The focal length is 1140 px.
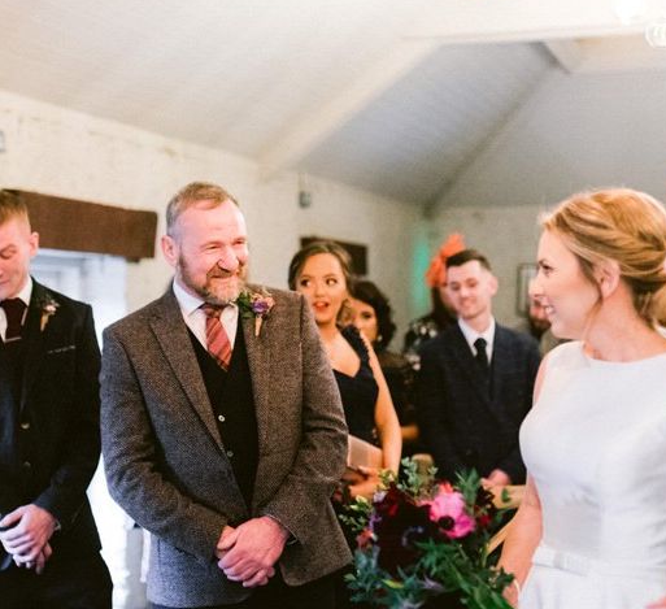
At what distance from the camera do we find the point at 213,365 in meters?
2.69

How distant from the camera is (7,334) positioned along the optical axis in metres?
3.23

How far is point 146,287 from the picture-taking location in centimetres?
574

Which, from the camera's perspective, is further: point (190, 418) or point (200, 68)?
point (200, 68)

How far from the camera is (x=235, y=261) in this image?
2717 mm

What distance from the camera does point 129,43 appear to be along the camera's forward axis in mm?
4773

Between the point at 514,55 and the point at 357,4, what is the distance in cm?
273

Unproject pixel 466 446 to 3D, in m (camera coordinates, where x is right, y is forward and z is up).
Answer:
(0.53, 4.51, -0.56)

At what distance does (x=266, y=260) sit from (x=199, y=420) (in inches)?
173

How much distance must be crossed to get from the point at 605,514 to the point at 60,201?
10.9ft

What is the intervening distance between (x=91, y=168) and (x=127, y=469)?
282 centimetres

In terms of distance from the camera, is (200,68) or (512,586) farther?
(200,68)

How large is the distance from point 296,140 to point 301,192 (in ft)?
2.68

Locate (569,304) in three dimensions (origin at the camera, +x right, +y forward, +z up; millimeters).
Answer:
(444, 2119, 0)

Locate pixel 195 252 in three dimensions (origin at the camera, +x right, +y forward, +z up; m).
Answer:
(-0.32, 2.69, 0.12)

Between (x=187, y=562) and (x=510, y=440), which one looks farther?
(x=510, y=440)

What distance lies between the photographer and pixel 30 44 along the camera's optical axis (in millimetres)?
4365

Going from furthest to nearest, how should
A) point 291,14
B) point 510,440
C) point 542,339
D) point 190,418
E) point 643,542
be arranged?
point 542,339 > point 291,14 > point 510,440 > point 190,418 > point 643,542

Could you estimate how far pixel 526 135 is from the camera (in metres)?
9.45

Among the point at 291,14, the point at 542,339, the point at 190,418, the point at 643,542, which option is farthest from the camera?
the point at 542,339

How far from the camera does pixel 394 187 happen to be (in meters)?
9.41

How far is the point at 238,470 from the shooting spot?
267 centimetres

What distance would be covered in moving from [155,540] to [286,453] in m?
0.37
